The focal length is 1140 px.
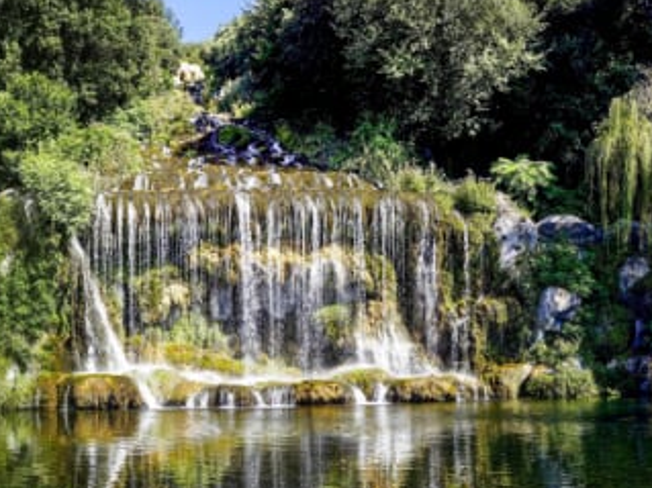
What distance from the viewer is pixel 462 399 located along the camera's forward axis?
2827cm

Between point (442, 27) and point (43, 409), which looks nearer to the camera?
point (43, 409)

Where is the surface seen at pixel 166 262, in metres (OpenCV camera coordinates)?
(-4.28, 0.50, 30.59)

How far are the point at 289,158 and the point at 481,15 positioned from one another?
8.21 meters

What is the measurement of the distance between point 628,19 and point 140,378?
21.9 meters

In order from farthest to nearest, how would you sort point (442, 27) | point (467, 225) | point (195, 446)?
1. point (442, 27)
2. point (467, 225)
3. point (195, 446)

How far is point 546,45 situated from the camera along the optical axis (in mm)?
41979

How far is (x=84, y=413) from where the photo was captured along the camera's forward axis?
85.8ft

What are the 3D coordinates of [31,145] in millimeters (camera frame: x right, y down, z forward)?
(-9149, -3040, 35641)

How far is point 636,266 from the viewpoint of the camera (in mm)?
31253

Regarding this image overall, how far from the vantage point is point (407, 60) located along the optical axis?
38.9 metres

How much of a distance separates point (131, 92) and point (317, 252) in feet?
42.5

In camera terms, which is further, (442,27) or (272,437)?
(442,27)

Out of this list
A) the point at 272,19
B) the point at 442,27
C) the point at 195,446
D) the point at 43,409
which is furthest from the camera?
the point at 272,19

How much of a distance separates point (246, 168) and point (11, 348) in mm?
12154

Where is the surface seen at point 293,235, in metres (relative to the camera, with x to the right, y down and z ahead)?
(-0.89, -0.22, 31.12)

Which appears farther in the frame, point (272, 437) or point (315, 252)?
point (315, 252)

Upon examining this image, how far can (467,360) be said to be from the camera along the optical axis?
31050 mm

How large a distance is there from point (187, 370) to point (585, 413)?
1072cm

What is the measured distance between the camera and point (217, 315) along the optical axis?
100ft

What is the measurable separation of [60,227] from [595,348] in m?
14.5

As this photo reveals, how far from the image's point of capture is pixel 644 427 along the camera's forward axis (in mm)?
20436

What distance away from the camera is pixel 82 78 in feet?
132
